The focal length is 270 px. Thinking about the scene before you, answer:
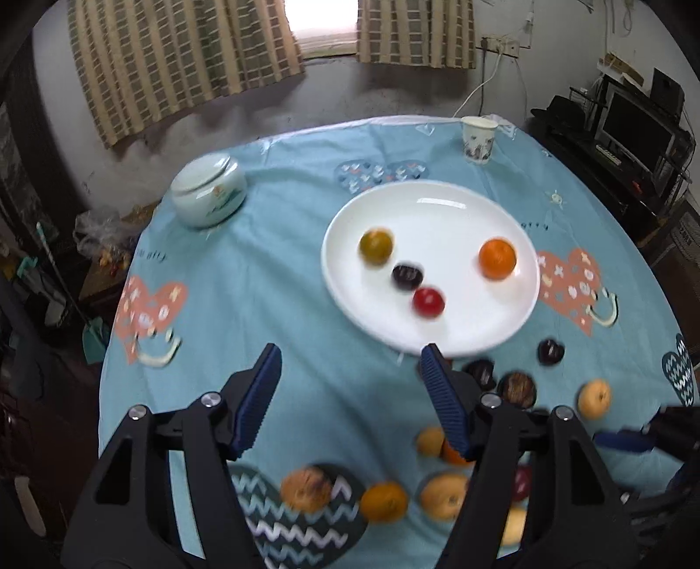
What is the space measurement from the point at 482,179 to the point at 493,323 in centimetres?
28.7

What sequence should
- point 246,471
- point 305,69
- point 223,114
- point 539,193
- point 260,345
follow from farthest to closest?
point 223,114
point 305,69
point 539,193
point 260,345
point 246,471

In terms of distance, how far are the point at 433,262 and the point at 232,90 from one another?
0.809 metres

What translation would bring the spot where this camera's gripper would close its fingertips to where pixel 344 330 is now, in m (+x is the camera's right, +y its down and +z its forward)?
(-0.005, 0.018, 0.140)

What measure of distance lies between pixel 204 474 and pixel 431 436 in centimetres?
19.5

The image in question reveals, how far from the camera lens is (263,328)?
0.277 metres

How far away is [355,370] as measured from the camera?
0.806ft

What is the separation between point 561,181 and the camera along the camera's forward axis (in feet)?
1.269

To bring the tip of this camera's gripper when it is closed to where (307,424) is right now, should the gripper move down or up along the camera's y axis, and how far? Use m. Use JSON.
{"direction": "down", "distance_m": 0.098}

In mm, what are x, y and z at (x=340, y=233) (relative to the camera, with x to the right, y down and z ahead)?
(-12, -54, 320)

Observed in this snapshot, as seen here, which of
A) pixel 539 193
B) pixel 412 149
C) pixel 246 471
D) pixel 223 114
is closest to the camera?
pixel 246 471

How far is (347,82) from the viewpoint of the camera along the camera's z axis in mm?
837

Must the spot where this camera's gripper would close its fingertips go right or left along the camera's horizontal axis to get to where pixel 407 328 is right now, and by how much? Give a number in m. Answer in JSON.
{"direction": "right", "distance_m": 0.057}

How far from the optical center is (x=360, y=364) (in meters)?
0.248

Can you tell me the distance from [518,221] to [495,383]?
0.856 ft

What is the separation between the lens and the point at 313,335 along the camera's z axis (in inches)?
10.61

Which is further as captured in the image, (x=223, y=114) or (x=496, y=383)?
(x=223, y=114)

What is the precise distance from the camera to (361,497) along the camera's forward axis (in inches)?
6.77

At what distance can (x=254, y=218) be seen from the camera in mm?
388

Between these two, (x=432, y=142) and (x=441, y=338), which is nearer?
(x=441, y=338)

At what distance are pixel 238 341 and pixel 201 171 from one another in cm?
27.2

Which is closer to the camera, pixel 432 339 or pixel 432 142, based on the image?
pixel 432 339

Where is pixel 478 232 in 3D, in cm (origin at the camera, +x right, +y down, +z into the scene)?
(17.2, -6.1, 32.9)

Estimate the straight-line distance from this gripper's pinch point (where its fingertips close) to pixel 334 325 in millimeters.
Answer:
145

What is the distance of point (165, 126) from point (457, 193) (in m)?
1.125

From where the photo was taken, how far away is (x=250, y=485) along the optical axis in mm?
179

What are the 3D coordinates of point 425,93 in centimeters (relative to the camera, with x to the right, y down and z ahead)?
(31.3, -77.1, 89.8)
